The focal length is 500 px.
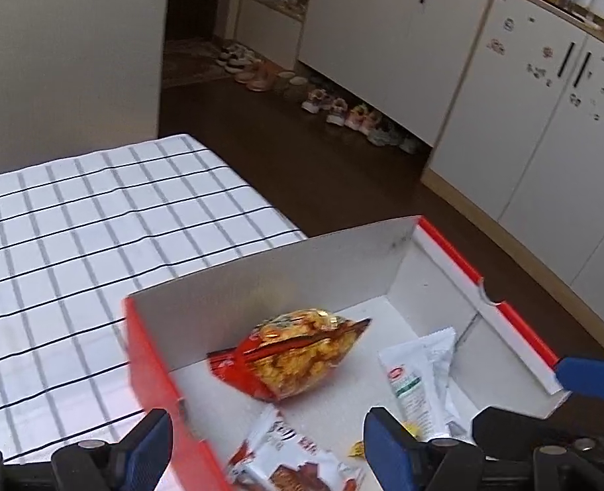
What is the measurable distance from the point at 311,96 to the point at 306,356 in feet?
7.396

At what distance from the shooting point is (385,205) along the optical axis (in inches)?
77.04

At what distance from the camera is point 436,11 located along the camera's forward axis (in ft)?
5.921

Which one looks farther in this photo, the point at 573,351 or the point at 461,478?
the point at 573,351

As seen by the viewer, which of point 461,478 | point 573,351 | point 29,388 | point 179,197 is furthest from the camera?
point 573,351

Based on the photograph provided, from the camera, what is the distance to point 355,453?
351mm

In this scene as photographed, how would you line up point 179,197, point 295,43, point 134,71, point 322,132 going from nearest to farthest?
point 179,197 → point 134,71 → point 322,132 → point 295,43

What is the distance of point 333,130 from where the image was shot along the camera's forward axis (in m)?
2.372

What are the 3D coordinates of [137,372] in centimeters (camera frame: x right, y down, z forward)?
(-11.4, 8.6, 32.2)

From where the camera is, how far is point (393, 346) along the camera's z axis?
438 millimetres

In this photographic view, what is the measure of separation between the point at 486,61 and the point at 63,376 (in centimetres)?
182.0

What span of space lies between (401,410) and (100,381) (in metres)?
0.249

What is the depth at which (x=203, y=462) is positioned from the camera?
0.238 m

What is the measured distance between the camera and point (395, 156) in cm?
229.2

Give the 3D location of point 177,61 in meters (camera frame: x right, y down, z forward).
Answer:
(-0.679, -1.049, 2.610)

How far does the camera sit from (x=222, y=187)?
0.583m

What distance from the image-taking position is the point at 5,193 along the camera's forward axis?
0.496m

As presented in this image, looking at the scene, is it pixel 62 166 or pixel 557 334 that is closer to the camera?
pixel 62 166

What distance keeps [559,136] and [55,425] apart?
1.749m

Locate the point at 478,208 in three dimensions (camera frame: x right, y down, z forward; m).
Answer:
(0.720, -0.162, 1.940)

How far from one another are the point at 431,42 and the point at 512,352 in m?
1.801

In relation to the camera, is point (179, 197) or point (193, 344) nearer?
point (193, 344)

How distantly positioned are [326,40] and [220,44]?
812 millimetres
